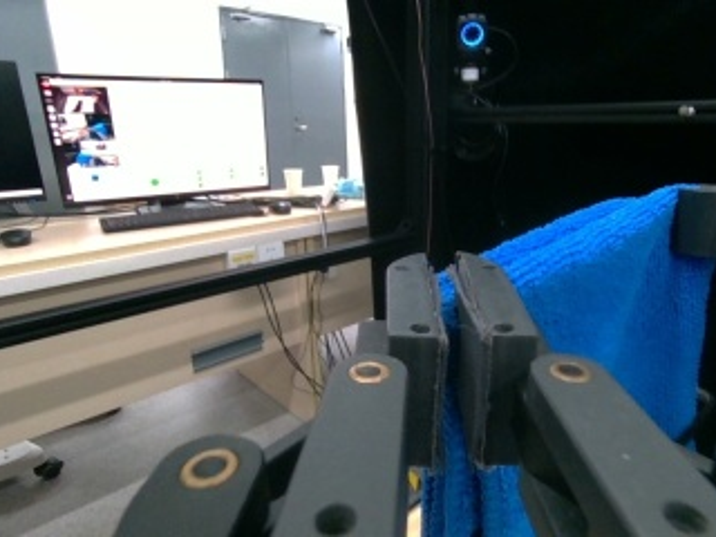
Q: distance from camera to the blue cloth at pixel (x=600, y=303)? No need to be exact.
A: About 14 cm.
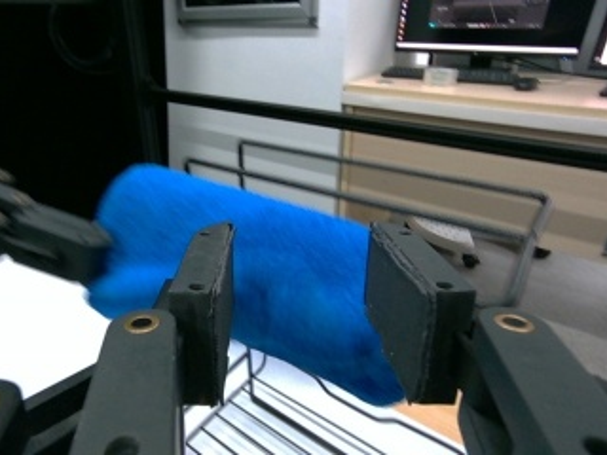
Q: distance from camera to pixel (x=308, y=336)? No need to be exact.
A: About 16 cm.
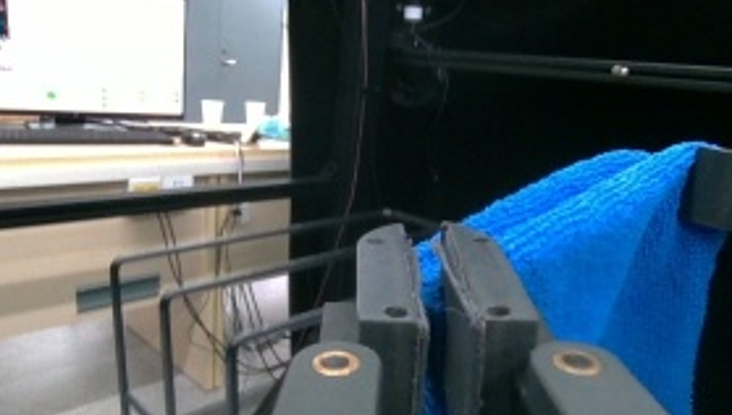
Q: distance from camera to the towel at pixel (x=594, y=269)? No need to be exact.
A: About 14 cm.
